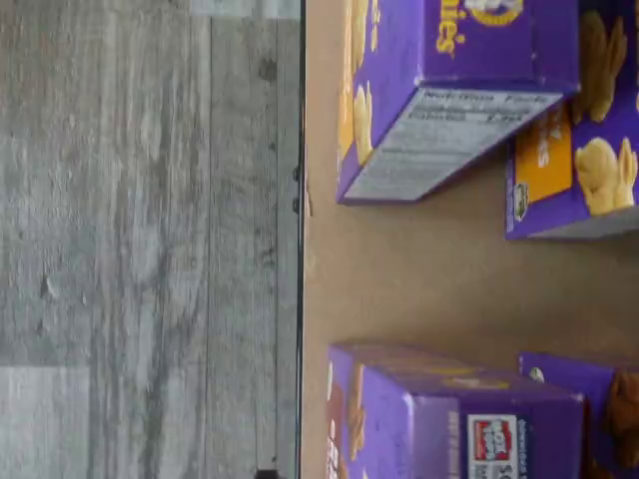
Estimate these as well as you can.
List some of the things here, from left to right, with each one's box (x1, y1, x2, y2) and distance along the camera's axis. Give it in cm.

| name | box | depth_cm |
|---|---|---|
| purple cracker box | [325, 344, 583, 479] | 17.0 |
| purple cracker box | [336, 0, 579, 204] | 16.6 |
| purple cracker box | [506, 0, 639, 239] | 28.5 |
| purple cracker box | [519, 352, 639, 479] | 27.5 |

